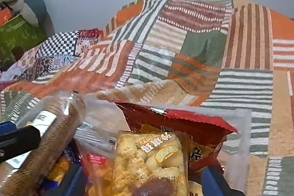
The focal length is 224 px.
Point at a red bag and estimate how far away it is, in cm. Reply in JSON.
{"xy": [177, 129], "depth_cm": 15.3}
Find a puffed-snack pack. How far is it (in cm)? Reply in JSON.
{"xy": [148, 186], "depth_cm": 12.2}
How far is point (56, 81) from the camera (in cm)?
48.9
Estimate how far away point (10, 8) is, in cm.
132.9
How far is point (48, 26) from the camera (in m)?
1.648
